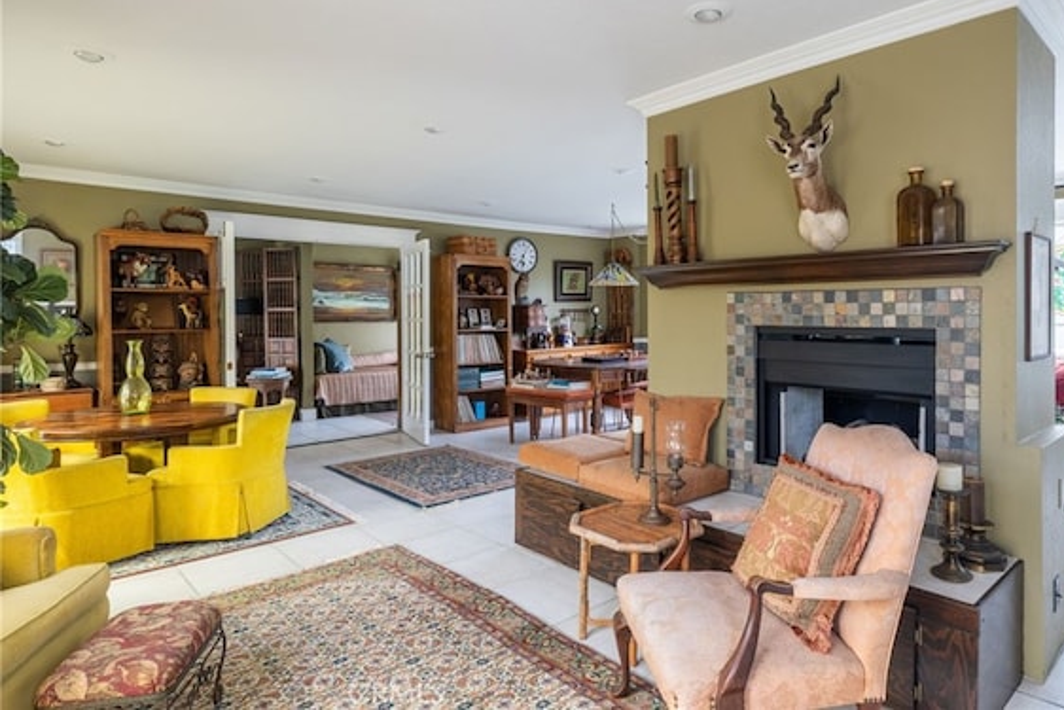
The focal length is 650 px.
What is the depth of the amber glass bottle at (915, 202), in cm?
259.6
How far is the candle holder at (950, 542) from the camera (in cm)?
223.2
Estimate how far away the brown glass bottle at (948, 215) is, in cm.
252.7
